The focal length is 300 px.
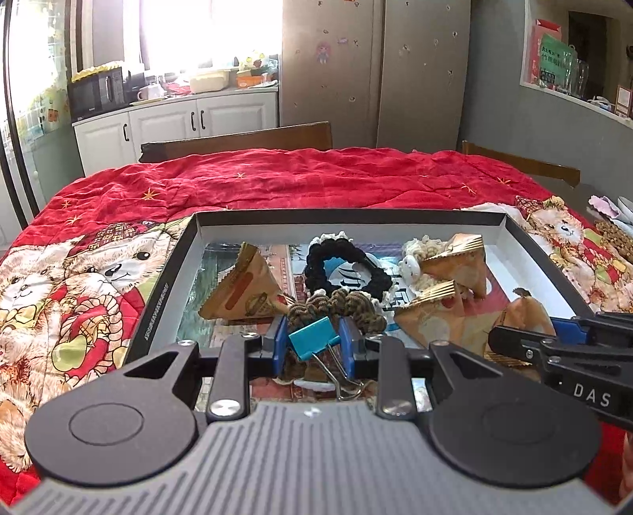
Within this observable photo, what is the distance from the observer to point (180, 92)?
4.809 feet

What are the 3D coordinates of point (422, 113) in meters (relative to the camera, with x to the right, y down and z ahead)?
(0.529, -0.665, 1.246)

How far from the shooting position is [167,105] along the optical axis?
4.525ft

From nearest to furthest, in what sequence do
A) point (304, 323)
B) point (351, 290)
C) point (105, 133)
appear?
point (304, 323)
point (351, 290)
point (105, 133)

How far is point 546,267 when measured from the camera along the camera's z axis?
0.209 metres

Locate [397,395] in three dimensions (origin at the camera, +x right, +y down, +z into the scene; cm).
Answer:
(2.1, 3.5, 6.4)

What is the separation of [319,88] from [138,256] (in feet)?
3.809

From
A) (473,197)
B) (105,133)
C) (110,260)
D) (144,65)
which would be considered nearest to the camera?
(110,260)

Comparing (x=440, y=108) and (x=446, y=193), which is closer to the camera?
(x=446, y=193)

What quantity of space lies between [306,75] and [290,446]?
4.347 feet

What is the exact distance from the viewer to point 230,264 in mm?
241

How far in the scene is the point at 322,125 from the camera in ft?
2.141

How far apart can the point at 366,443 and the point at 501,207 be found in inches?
16.03

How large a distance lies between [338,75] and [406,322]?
124.2 centimetres

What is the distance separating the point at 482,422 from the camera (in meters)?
0.048

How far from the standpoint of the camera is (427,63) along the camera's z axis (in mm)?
1101

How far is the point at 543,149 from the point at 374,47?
0.839m

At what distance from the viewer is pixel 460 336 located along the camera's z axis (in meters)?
0.158

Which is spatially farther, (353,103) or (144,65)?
(144,65)

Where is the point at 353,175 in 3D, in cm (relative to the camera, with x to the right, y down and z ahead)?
(5.9, -11.1, 41.9)

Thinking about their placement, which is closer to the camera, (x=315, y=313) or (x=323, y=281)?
(x=315, y=313)

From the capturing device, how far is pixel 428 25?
3.238ft

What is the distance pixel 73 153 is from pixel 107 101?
0.449 meters
